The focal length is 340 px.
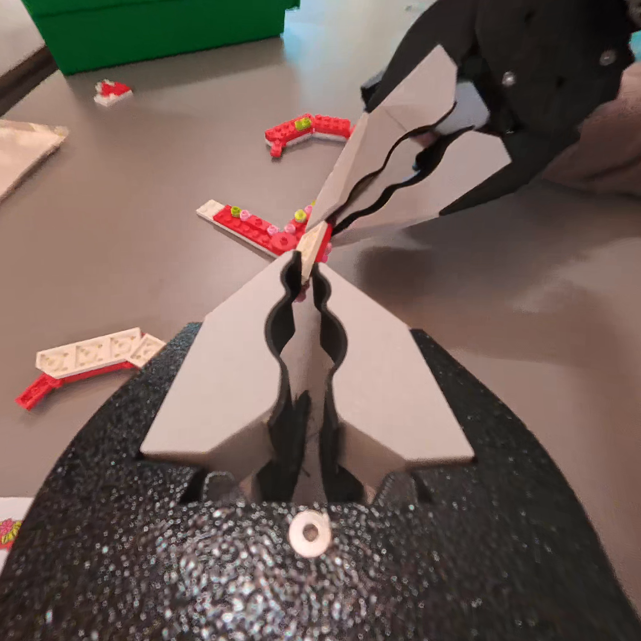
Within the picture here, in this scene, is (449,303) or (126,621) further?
(449,303)

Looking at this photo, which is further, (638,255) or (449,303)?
(638,255)

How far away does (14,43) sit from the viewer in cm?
35.4

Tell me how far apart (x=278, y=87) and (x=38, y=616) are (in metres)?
0.42

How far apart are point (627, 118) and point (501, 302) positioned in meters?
0.15

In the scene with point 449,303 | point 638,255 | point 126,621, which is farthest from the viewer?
point 638,255

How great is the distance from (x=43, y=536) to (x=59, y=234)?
23.2cm

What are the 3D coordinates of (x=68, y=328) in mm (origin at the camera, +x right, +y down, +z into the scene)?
(-141, 3, 186)

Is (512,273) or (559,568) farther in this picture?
(512,273)

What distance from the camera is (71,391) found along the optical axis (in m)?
0.17

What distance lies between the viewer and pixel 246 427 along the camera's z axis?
70 millimetres

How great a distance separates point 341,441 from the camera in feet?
0.24

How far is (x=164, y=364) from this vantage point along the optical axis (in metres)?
0.08

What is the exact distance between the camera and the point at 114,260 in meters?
0.21

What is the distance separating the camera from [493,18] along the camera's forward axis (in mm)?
138

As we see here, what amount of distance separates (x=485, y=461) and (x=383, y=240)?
19.5cm

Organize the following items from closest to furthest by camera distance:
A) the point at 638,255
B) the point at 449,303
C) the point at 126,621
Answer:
the point at 126,621, the point at 449,303, the point at 638,255

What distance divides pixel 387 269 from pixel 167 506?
196 mm

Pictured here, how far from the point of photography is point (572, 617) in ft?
0.15

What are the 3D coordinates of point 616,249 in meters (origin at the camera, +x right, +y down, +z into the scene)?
(0.213, -0.054, 0.256)

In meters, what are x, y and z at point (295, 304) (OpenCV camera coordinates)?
(-0.016, -0.012, 0.208)

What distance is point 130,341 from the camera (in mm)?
175
